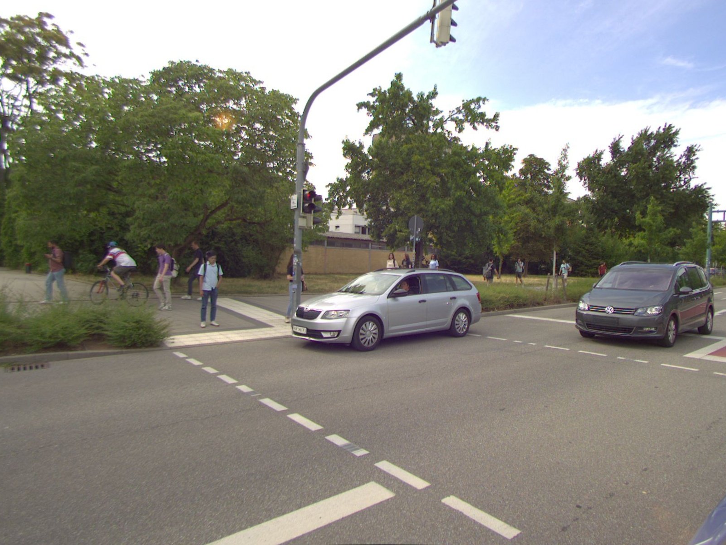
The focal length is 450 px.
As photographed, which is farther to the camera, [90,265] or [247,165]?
[90,265]

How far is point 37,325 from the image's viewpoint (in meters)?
7.48

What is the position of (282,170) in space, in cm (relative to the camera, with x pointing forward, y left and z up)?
(1355, 241, 295)

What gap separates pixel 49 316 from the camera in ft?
25.3

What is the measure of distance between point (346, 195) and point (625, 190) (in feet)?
134

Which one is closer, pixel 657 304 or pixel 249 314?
pixel 657 304

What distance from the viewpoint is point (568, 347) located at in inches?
328

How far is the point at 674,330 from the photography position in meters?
8.62

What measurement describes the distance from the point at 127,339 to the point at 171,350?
0.74m

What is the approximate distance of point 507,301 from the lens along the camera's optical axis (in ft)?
50.0

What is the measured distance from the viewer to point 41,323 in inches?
296

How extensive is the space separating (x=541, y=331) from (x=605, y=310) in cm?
154

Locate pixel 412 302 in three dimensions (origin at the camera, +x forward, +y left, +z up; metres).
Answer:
(8.84, -0.98, -0.56)

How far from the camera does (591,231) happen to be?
49.4 meters

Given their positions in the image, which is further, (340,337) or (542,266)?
(542,266)

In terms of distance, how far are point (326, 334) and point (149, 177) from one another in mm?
9146

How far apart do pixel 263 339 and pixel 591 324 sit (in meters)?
6.82

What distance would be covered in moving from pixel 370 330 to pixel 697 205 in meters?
59.1

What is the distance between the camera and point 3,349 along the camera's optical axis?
7.33 meters

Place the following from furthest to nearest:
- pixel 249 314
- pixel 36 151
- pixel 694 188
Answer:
1. pixel 694 188
2. pixel 36 151
3. pixel 249 314

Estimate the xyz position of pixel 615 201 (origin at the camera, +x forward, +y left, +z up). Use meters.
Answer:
(54.25, -31.18, 8.45)

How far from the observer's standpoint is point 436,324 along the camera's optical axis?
931cm

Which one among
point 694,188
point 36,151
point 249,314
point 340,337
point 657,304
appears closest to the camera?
point 340,337
